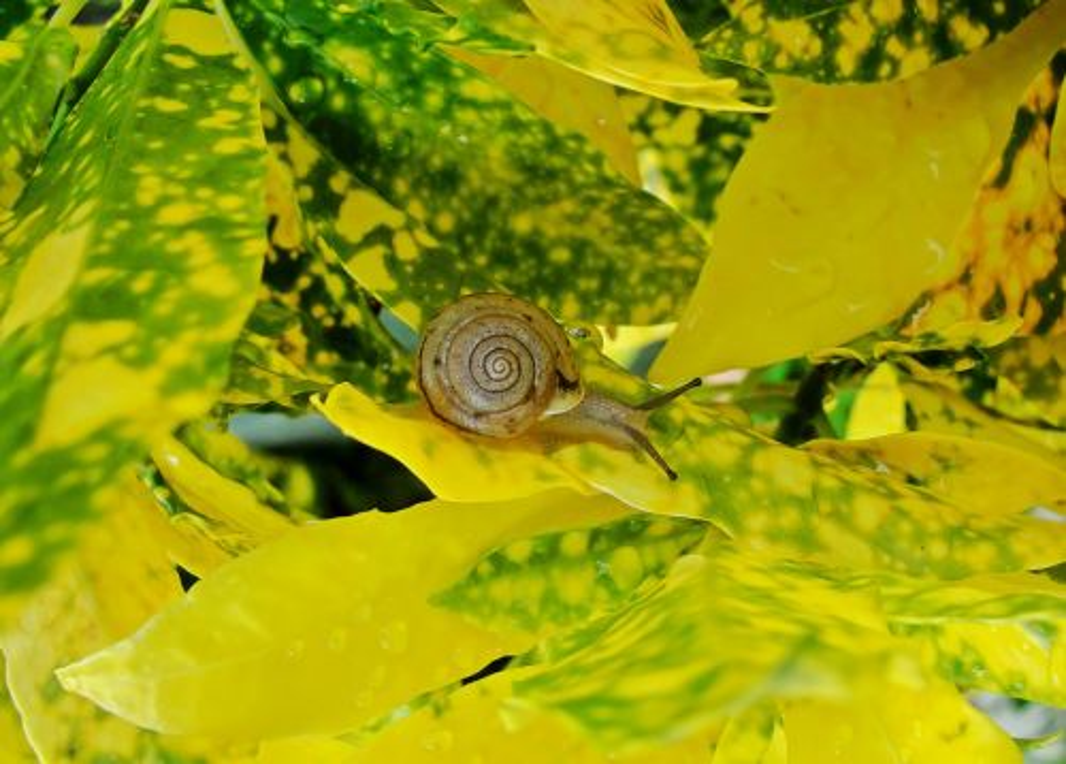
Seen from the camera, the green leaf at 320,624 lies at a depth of 266 mm.
